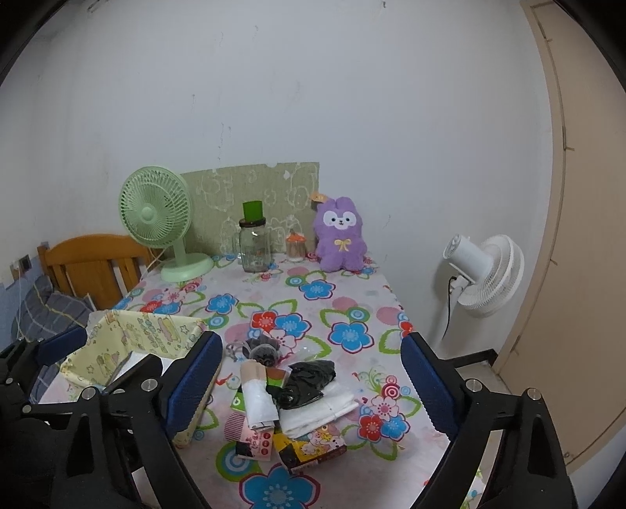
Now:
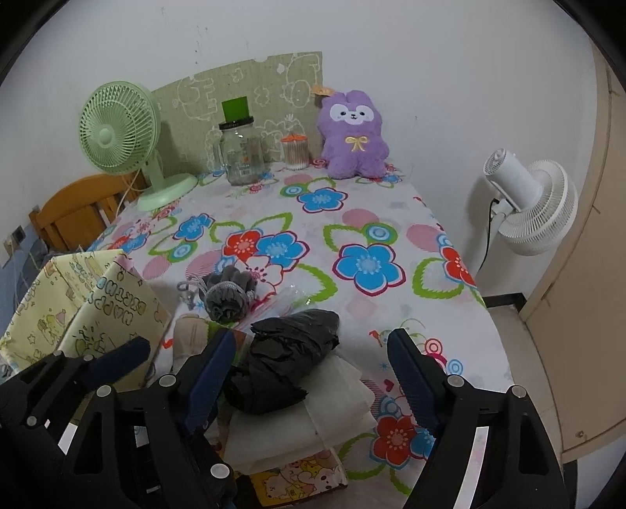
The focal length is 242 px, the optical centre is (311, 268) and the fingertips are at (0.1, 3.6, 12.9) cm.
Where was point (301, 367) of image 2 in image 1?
[320, 383]
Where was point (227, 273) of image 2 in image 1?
[264, 339]
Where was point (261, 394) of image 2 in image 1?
[303, 394]
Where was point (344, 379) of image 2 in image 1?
[343, 392]
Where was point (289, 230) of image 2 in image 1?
[296, 312]
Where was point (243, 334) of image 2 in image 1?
[284, 371]
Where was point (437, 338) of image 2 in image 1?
[393, 375]
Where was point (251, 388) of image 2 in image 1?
[298, 392]
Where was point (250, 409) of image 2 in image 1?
[296, 403]
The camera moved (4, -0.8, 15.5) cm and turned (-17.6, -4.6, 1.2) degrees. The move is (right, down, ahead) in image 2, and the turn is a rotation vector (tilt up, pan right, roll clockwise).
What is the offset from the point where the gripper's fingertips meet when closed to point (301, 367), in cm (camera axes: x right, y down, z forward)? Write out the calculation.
Match in image 1: (320, 383)
Lens distortion: too large to triangulate
Depth by eye ≈ 12.7 cm
Right of the camera ≈ -0.5 cm
Down from the camera ≈ 5.5 cm
Offset = (right, down, depth) - fingertips = (-0.5, 5.5, 12.7) - (0.1, 3.6, 12.9) = (-0.6, 1.9, -0.2) cm
Between the fingers? maybe
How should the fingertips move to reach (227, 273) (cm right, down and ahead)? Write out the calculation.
Match in image 1: (264, 339)
Lens distortion: small
Corrected for the turn = (264, 339) rotated by (17.6, 4.6, -1.2) degrees = (286, 263)
Disparity in x = 286 - 227 = 59 px
Pixels from centre = 286 - 311 = -25 px
Depth = (focal length × move right - pixels from centre × move ahead) / disparity = (242 × 4 - (-25) × 15.5) / 59 = (968 - (-387.5)) / 59 = 1355.5 / 59 = 23.0 cm
Right of the camera ≈ -8.3 cm
Down from the camera ≈ 0.5 cm
Offset = (right, down, depth) - fingertips = (-8.3, 0.5, 23.0) - (0.1, 3.6, 12.9) = (-8.4, -3.1, 10.1) cm
Between the fingers? no
